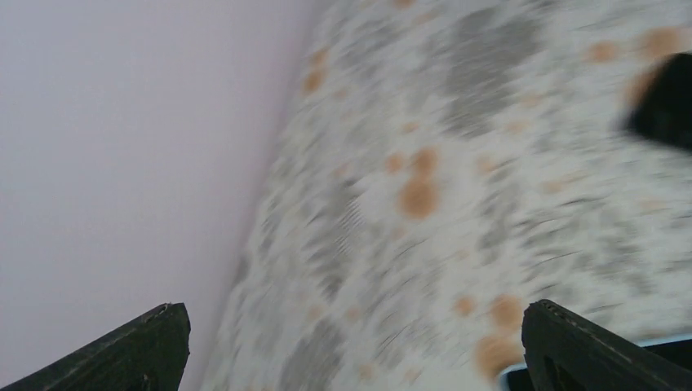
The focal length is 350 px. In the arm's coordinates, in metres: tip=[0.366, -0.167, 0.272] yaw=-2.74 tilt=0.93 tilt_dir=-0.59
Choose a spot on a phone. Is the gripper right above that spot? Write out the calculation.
Phone: at (671, 348)
Spot straight below the gripper: (540, 306)
Error right in the picture ≈ 0.077 m
Error up in the picture ≈ -0.027 m
Picture right, in the arm's axes = (cos(yaw), sin(yaw)) = (cos(-2.74), sin(-2.74)) = (-0.920, -0.391)
Picture up, in the arm's axes = (-sin(yaw), cos(yaw)) = (0.391, -0.920)
Move = error right × picture right + error up × picture up = 0.077 × (-0.920, -0.391) + (-0.027) × (0.391, -0.920) = (-0.081, -0.005) m
New position = tip + move = (0.366, -0.167) + (-0.081, -0.005) = (0.285, -0.172) m
Length of the move = √((-0.081)² + (-0.005)²) = 0.081 m
Lined up (within 0.02 m)? 0.081 ≥ 0.02, so no
